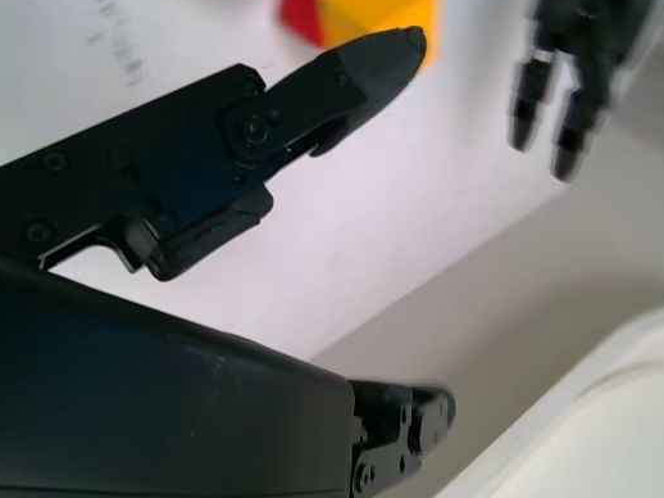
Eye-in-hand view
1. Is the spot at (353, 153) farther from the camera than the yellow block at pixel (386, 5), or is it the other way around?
From the camera's viewpoint, the farther of the spot at (353, 153) and the yellow block at pixel (386, 5) is the spot at (353, 153).
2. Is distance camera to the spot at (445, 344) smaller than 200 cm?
Yes.
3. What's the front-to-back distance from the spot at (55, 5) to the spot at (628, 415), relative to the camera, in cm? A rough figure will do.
From the viewpoint, the spot at (628, 415) is farther than the spot at (55, 5) by approximately 64 cm.
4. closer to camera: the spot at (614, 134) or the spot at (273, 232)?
Of the spot at (614, 134) and the spot at (273, 232), the camera is closer to the spot at (273, 232).
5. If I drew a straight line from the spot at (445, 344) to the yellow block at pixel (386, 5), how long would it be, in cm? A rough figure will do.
Taking depth into account, the spot at (445, 344) and the yellow block at pixel (386, 5) are 82 cm apart.
